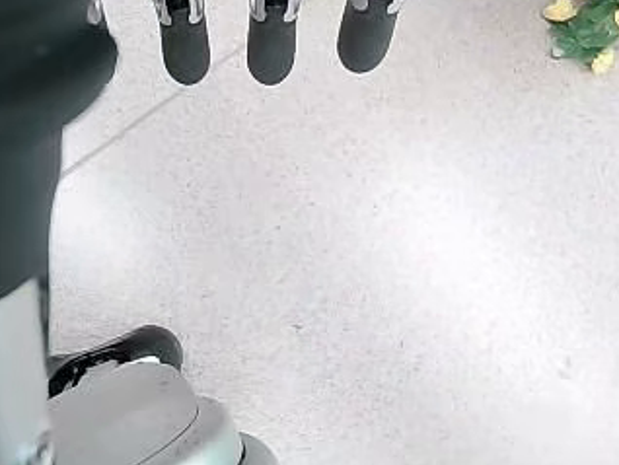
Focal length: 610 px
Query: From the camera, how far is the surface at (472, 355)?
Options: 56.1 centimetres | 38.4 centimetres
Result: 56.1 centimetres
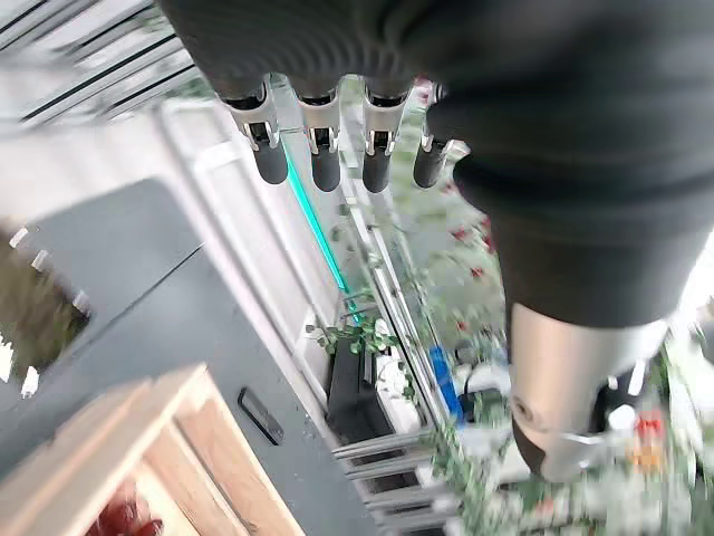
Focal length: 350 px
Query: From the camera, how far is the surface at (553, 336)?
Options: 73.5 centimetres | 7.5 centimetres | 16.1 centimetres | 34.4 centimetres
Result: 7.5 centimetres
